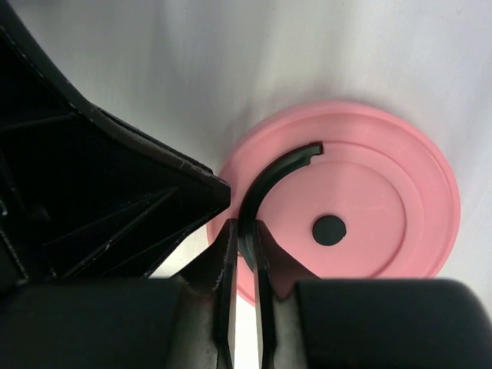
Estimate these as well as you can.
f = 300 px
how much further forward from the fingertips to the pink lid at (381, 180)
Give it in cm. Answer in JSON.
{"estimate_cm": 1.2}
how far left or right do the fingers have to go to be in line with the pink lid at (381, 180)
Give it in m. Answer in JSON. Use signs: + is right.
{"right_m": 0.064}
